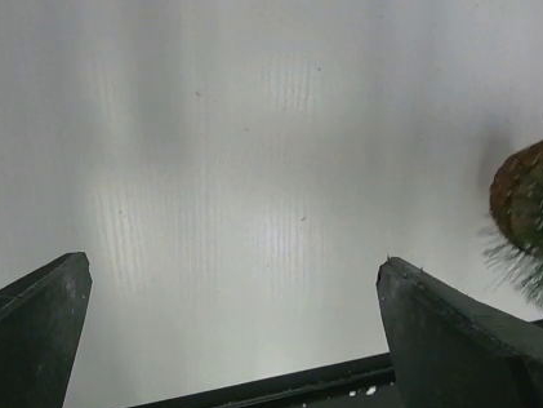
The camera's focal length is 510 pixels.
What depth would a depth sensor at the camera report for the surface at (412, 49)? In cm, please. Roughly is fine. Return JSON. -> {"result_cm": 38}
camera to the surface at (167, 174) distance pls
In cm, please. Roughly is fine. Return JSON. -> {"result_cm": 33}
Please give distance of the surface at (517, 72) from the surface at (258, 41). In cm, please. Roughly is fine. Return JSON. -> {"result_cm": 22}
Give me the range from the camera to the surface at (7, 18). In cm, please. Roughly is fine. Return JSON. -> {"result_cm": 27}
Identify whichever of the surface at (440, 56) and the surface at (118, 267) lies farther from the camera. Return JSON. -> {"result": "surface at (440, 56)"}
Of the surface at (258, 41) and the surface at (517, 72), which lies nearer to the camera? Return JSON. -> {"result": "surface at (258, 41)"}
